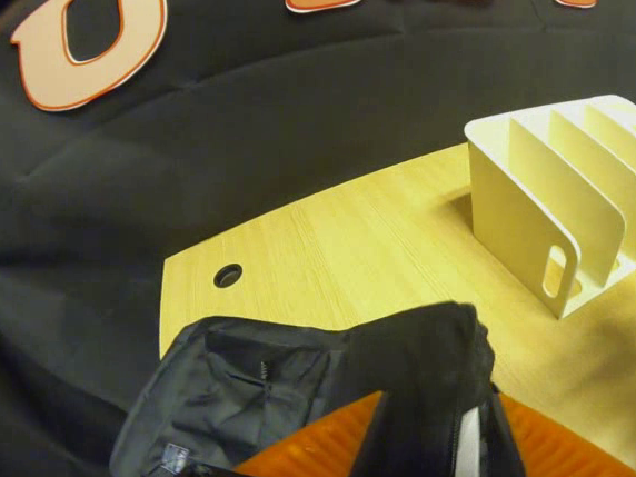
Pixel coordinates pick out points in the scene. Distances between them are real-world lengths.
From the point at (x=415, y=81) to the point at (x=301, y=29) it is 24.3 centimetres.
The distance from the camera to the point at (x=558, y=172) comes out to 36.4 centimetres.
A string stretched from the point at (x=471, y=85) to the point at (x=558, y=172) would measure 35.3 centimetres.
